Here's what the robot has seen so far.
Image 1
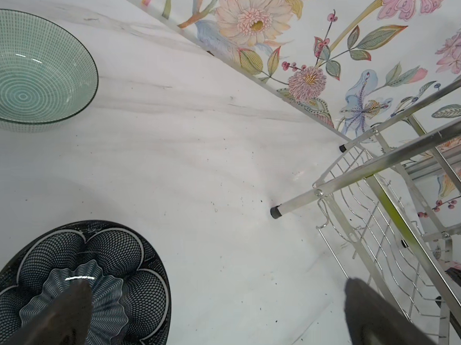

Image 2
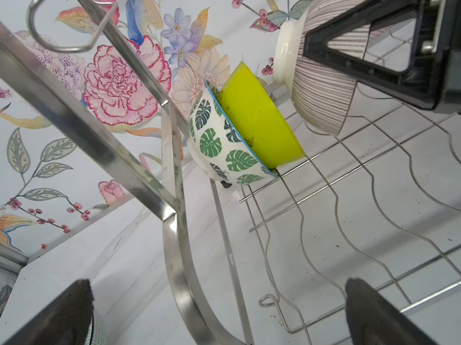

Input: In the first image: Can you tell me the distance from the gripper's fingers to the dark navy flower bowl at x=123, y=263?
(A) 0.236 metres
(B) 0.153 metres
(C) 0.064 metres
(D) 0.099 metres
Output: (B) 0.153 metres
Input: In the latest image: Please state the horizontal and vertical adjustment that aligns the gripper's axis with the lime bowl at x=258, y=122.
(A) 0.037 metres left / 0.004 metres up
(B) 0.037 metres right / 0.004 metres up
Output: (B) 0.037 metres right / 0.004 metres up
